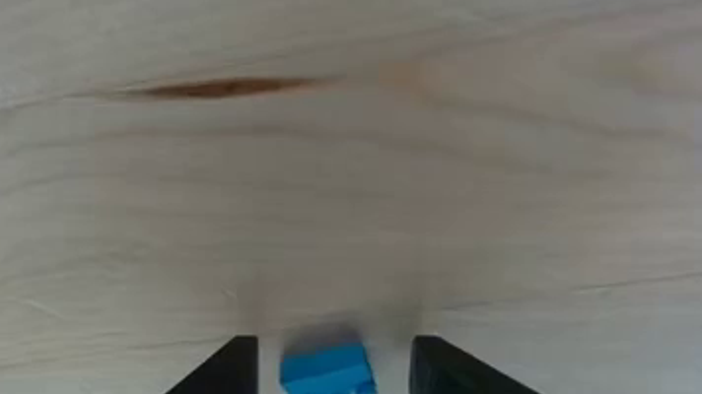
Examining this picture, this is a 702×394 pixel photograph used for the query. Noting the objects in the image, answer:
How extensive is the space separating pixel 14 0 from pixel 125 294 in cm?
5.0

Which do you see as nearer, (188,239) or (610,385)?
(188,239)

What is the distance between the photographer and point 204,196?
10.3cm

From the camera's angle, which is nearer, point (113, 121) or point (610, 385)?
point (113, 121)

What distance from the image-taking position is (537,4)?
3.94 inches

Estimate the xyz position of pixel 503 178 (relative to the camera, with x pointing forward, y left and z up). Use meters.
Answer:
(0.109, -0.024, 0.003)

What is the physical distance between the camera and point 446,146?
0.346 feet

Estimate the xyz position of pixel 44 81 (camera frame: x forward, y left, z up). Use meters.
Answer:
(0.093, 0.047, 0.018)

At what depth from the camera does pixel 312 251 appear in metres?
0.11

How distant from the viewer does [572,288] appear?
0.385ft

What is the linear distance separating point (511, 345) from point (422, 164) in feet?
0.13

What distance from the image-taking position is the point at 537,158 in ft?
0.35

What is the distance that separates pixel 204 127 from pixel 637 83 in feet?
0.22

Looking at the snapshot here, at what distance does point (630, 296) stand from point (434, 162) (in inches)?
1.75

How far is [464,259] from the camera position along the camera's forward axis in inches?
4.44

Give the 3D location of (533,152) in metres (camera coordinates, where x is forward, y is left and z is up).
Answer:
(0.108, -0.028, 0.007)

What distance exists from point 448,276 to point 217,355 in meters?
0.04

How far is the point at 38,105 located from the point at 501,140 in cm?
7.3

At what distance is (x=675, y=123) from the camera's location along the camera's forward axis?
10.9 centimetres

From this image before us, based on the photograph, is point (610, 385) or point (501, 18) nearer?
point (501, 18)

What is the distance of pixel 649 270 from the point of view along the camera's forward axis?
0.12m
